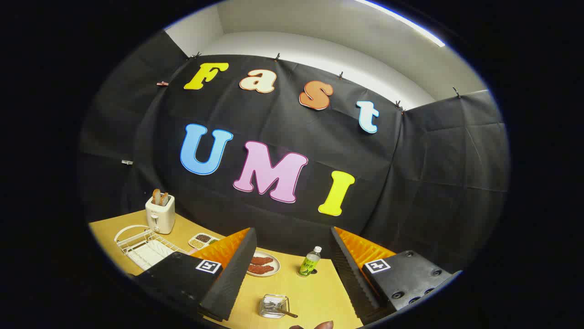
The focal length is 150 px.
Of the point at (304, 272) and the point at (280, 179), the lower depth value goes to the point at (304, 272).
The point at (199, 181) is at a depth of 70.6 cm.
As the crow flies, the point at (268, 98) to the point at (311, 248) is 102.3 cm.
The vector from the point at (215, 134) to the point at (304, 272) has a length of 88.2 cm.
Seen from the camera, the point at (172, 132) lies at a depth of 66.0 cm.
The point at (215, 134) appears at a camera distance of 70.6 cm.
